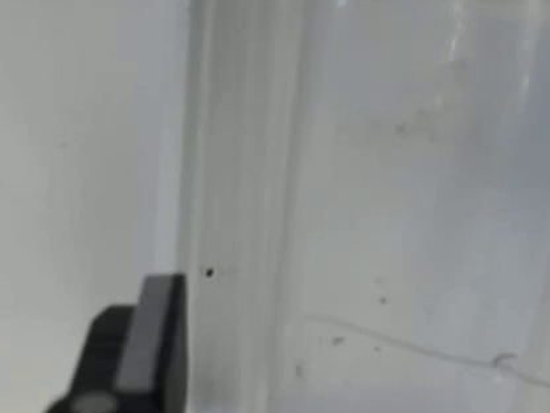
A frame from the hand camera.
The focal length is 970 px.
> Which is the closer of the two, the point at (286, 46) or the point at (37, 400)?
The point at (286, 46).
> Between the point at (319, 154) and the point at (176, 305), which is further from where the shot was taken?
The point at (319, 154).
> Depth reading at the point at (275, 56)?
0.222 meters.
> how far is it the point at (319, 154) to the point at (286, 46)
0.028 meters.
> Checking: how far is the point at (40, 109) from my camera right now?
0.231 meters.
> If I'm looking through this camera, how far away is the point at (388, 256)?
0.245 meters.
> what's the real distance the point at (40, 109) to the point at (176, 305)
0.103 meters.
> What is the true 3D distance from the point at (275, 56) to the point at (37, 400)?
0.122 meters.
